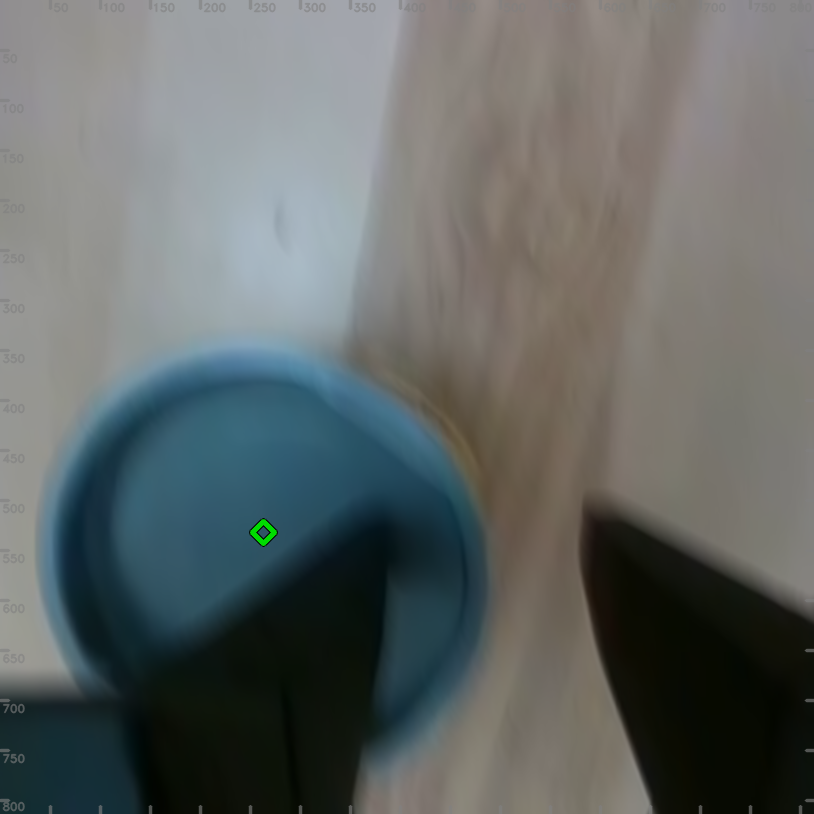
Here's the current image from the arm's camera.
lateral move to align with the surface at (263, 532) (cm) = 3.2 left
